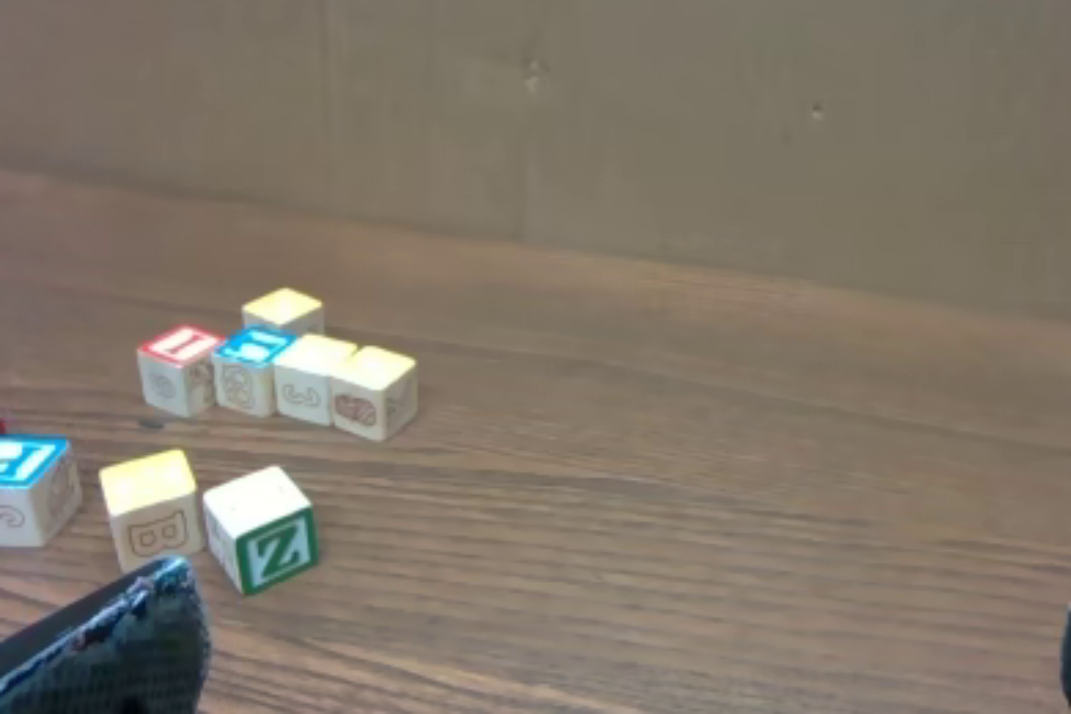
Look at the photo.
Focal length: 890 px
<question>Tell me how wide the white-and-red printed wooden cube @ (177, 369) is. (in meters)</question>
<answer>0.03 m</answer>
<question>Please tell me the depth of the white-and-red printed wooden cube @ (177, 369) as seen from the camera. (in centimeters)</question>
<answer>42 cm</answer>
